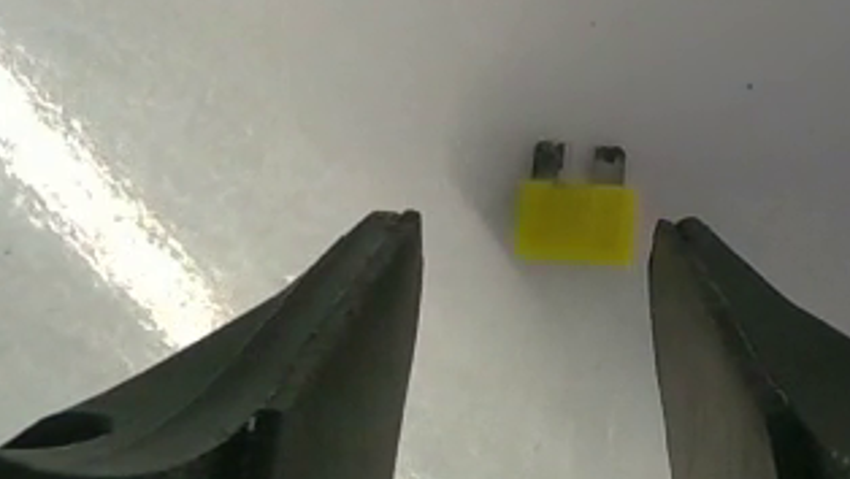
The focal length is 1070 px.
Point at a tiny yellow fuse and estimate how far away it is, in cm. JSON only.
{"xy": [567, 223], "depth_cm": 16.9}
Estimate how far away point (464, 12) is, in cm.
16.5
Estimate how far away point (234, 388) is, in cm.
8.4
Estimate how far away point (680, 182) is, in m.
0.17
